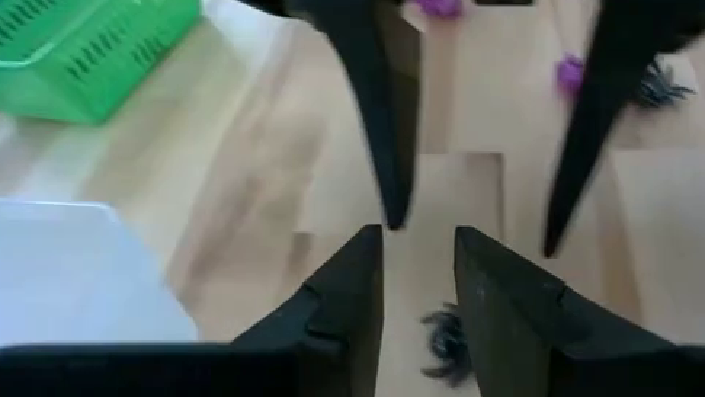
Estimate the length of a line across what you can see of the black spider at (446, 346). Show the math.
Actual span: about 2.5 cm
Edge pixels: (446, 304), (446, 381)
Apparent span = 381 - 304 = 77 px
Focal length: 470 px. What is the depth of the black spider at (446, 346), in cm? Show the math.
Depth = focal length * actual span / apparent span = 470 * 2.5 / 77 = 15.3 cm
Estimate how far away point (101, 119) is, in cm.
28.3
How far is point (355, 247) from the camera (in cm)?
9.1
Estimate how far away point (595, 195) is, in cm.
18.5
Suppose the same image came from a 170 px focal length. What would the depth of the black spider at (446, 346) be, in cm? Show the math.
Depth = focal length * actual span / apparent span = 170 * 2.5 / 77 = 5.5 cm
